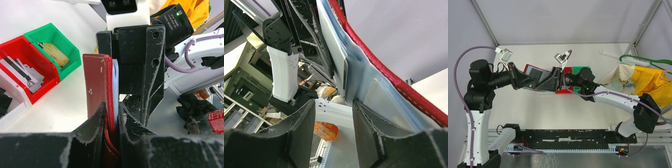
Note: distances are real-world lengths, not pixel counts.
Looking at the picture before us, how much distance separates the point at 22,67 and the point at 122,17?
1.366ft

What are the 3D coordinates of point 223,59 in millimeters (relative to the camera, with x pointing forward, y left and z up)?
(426, -319, 71)

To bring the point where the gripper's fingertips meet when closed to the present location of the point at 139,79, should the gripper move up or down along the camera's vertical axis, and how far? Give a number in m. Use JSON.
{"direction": "up", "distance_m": 0.025}

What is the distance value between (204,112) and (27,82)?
0.891m

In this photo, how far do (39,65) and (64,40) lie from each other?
13.1cm

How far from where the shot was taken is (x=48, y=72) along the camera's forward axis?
0.502m

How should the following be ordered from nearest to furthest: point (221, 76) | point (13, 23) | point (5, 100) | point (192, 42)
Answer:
point (192, 42)
point (5, 100)
point (13, 23)
point (221, 76)

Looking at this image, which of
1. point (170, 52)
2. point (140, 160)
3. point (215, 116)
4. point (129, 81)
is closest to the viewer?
point (140, 160)

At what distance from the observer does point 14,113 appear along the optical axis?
40.7 centimetres

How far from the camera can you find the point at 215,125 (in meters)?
0.687

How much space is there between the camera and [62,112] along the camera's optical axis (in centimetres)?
51.1

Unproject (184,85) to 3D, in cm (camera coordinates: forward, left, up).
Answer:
(92.5, -45.0, -1.2)

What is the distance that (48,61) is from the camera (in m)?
0.477

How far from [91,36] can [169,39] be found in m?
0.550

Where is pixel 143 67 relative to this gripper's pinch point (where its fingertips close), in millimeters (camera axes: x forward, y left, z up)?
(50, -42, 41)

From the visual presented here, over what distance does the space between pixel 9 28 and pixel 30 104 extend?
303 millimetres

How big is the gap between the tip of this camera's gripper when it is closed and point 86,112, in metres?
0.428

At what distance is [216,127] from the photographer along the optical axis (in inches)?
27.14

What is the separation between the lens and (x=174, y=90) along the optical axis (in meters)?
0.940

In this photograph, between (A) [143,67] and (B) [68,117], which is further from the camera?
(B) [68,117]

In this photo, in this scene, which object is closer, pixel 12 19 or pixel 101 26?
pixel 12 19

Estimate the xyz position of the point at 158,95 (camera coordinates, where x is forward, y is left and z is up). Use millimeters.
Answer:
(211, -65, -16)

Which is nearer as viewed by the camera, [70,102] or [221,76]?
[70,102]

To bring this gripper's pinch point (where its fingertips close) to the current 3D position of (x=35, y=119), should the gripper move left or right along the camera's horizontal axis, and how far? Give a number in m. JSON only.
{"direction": "left", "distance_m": 0.232}

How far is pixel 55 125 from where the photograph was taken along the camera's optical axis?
1.584ft

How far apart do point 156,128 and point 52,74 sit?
0.524 m

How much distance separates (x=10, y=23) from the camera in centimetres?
54.6
